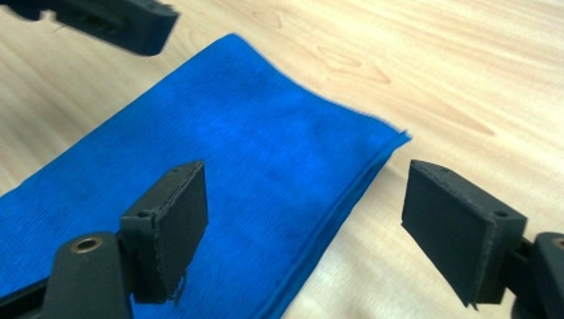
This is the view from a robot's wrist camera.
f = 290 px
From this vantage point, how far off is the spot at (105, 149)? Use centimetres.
17.2 centimetres.
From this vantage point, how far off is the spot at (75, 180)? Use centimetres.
16.4 centimetres.
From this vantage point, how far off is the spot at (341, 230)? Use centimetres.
15.0 centimetres.
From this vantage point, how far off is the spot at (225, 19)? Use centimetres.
24.3 centimetres.
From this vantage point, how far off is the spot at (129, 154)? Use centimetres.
17.1 centimetres.
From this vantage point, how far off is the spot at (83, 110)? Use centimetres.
19.6 centimetres.
